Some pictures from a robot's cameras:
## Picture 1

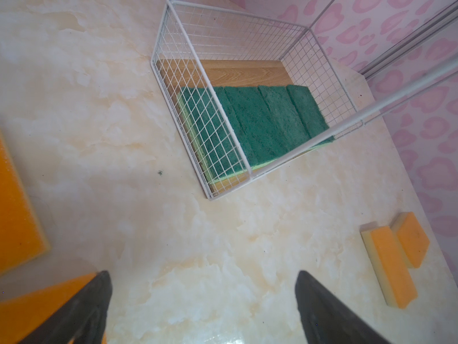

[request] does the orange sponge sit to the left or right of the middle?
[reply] right
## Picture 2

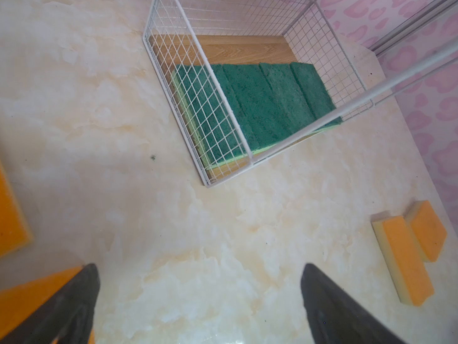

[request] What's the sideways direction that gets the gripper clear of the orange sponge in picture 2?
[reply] left
